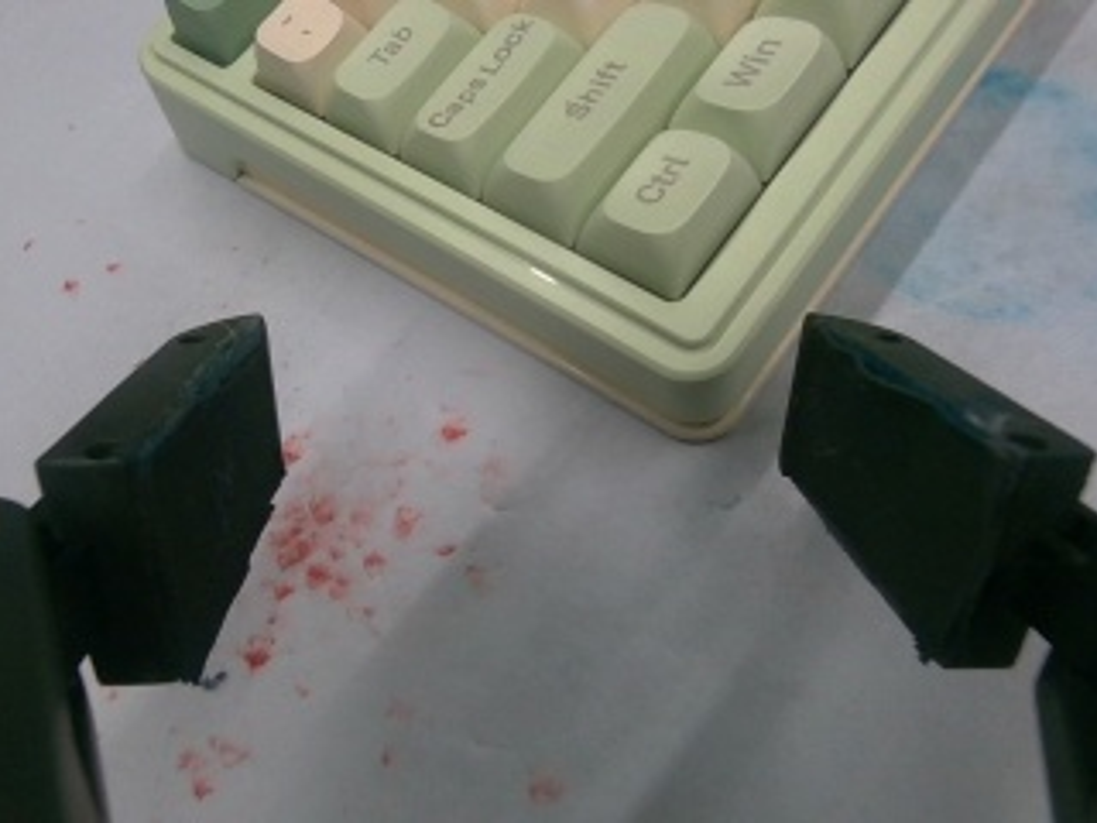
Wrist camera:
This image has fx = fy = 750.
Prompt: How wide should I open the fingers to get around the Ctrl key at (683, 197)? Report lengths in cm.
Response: 2.3 cm.

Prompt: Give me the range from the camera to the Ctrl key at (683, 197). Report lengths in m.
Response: 0.102 m.

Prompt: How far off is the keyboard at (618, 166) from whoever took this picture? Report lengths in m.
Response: 0.111 m.

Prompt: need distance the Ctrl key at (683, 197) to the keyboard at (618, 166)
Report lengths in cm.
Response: 1.4 cm.

